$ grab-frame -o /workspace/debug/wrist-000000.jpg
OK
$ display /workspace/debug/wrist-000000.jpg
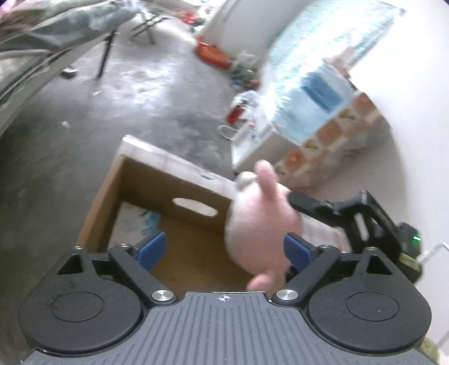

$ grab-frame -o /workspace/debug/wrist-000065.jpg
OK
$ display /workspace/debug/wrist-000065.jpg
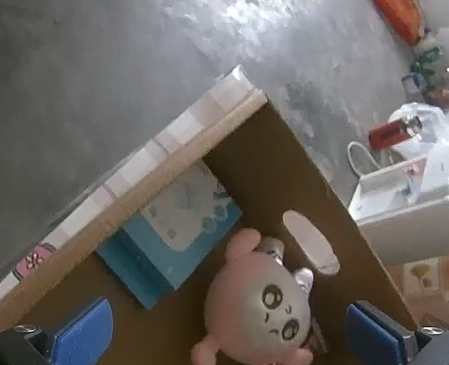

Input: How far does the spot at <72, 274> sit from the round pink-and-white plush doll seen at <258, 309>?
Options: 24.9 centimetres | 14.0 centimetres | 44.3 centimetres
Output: 14.0 centimetres
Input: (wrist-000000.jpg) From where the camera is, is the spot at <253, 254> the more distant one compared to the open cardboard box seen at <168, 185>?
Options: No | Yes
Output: No
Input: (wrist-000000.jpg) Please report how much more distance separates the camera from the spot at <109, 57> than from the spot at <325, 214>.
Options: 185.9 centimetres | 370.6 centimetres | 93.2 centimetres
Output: 93.2 centimetres
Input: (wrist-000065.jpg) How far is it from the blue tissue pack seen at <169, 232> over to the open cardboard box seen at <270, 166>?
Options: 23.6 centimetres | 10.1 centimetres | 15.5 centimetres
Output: 10.1 centimetres
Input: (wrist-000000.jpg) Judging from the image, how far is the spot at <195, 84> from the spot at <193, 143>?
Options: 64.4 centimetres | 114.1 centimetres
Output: 64.4 centimetres
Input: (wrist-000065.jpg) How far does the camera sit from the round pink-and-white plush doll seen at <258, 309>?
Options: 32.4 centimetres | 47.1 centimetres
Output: 32.4 centimetres
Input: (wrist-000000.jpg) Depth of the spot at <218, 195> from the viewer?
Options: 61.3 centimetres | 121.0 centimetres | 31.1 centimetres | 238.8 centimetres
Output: 31.1 centimetres
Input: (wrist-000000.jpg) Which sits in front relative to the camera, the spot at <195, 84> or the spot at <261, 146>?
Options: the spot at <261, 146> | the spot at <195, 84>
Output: the spot at <261, 146>
